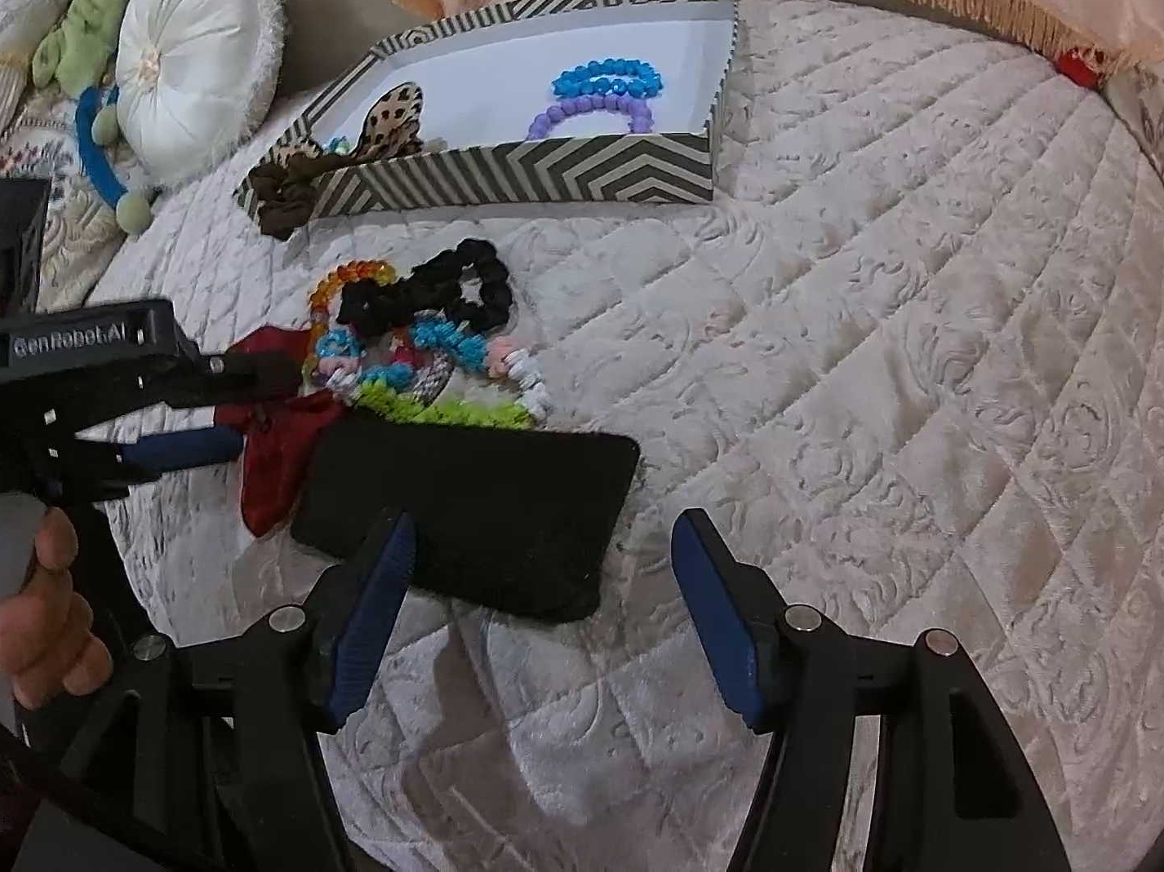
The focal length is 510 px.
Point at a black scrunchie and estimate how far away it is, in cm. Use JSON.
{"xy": [375, 310], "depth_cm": 18.3}
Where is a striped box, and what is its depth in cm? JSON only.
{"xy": [660, 166], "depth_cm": 18.1}
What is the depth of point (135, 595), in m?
0.204
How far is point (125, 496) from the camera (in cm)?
17.6
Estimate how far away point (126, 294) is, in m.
0.424
